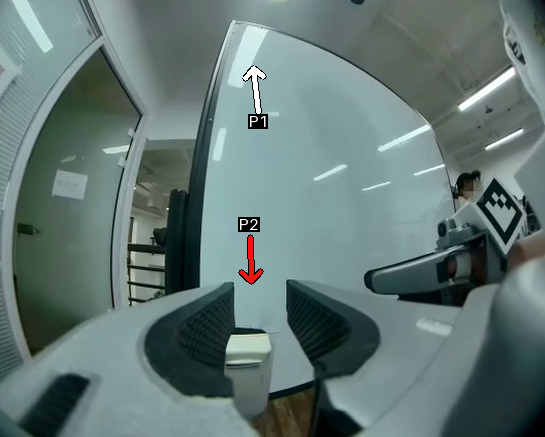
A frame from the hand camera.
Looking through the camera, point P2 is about 19 centimetres away.
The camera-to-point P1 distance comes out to 23 centimetres.
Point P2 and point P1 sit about 38 centimetres from each other.
